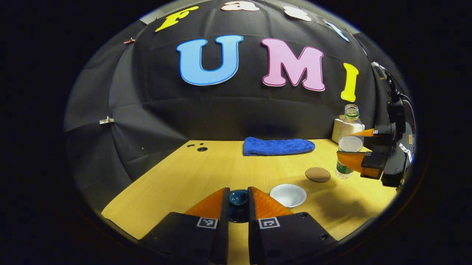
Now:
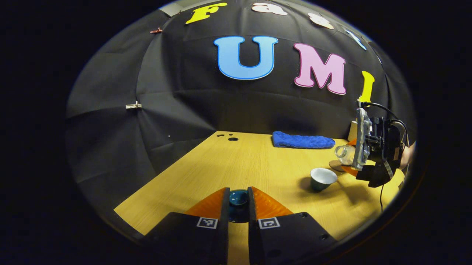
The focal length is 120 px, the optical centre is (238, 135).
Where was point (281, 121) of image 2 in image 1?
[252, 126]
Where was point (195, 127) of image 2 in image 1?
[166, 138]
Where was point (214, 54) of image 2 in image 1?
[177, 60]
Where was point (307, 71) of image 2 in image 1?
[277, 69]
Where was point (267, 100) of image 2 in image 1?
[234, 105]
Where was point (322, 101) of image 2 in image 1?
[297, 100]
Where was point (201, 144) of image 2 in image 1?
[169, 156]
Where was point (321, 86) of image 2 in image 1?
[295, 83]
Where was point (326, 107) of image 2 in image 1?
[303, 106]
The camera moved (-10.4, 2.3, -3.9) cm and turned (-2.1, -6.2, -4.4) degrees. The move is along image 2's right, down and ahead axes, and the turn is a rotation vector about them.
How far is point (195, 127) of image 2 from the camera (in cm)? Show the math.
Same point in image 1: (166, 138)
Lens distortion: too large to triangulate
Estimated depth ≈ 77.3 cm
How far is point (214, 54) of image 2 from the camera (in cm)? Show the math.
Same point in image 1: (177, 60)
Lens distortion: too large to triangulate
Estimated depth ≈ 50.4 cm
